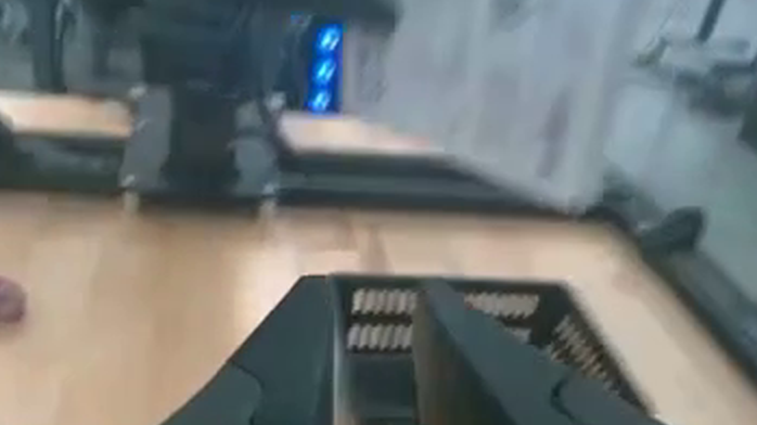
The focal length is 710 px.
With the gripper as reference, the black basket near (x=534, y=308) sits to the right.
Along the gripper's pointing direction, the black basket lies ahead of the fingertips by 0.29 m.
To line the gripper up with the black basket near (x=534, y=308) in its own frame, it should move 0.12 m to the right and 0.16 m down.
